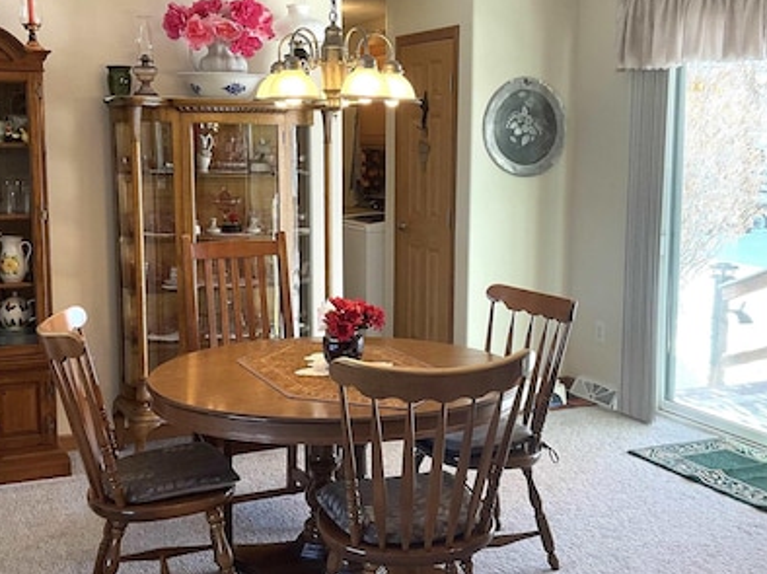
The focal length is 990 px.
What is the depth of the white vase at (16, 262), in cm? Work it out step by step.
Edge pixels: (14, 235), (14, 283)
Real size ~ 20.7 cm
Apparent size = 283 - 235 = 48 px
Depth = focal length * real size / apparent size = 990 * 20.7 / 48 = 426.9 cm
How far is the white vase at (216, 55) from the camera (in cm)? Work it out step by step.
Edge pixels: (192, 59), (248, 60)
Real size ~ 25.9 cm
Apparent size = sqrt((248 - 192)**2 + (60 - 59)**2) = 56 px
Depth = focal length * real size / apparent size = 990 * 25.9 / 56 = 457.9 cm
